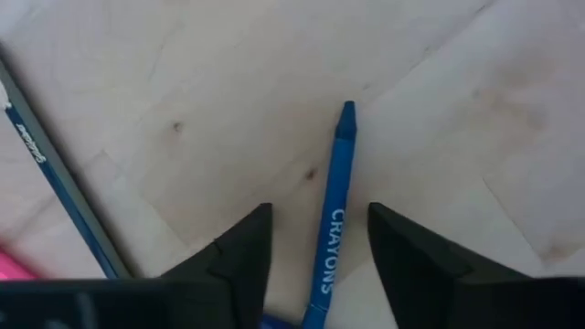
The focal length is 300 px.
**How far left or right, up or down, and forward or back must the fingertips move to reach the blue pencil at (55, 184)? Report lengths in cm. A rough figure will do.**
9 centimetres to the left, 2 centimetres up and 1 centimetre back

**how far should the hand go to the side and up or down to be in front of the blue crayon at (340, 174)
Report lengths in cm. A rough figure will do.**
0 centimetres to the right and 2 centimetres up

